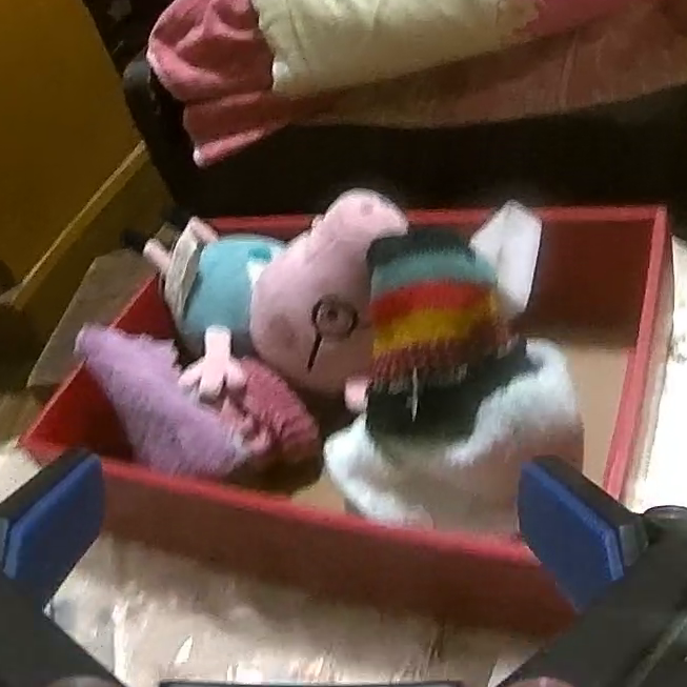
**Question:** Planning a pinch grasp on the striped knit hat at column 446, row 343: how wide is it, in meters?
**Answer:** 0.057 meters

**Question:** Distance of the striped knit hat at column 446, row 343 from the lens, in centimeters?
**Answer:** Looks like 29.7 centimeters.

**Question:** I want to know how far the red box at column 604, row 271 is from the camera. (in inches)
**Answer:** 14.4 inches.

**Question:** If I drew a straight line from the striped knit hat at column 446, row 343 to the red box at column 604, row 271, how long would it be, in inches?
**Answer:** I get 4.7 inches.

